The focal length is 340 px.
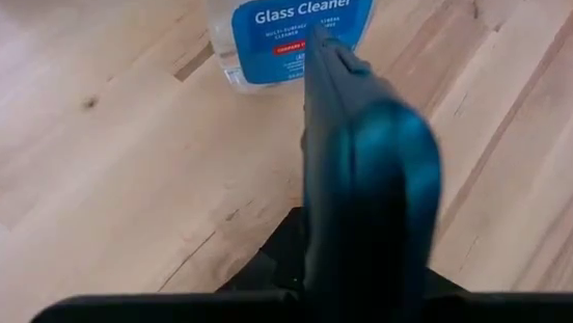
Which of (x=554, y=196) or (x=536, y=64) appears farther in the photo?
(x=536, y=64)

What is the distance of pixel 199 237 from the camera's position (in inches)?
9.09

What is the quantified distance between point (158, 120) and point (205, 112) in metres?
0.036

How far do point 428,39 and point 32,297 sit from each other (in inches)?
14.18

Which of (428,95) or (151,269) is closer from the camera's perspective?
(151,269)

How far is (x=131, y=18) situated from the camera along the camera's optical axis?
0.292m

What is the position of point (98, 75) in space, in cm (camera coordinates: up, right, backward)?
(6.9, -15.1, -27.1)

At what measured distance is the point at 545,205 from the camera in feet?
0.826

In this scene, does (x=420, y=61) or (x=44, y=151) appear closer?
(x=44, y=151)

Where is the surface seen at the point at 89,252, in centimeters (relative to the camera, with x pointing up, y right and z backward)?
(-6.1, -13.1, -22.4)

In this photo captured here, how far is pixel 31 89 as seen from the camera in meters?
0.263

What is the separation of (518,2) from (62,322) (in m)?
0.417

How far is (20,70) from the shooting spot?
0.882ft

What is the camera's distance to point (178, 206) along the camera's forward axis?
238 millimetres

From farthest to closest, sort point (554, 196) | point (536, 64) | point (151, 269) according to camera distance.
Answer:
point (536, 64) → point (554, 196) → point (151, 269)

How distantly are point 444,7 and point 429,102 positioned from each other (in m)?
0.107

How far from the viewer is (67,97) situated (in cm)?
26.3

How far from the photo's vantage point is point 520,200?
0.252 metres

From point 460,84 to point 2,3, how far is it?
0.398 metres

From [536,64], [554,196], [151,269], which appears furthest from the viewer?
[536,64]

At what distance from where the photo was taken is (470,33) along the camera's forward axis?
306 millimetres

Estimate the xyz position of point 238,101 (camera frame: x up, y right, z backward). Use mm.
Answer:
(48, -38, -269)

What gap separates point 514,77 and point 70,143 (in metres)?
0.369
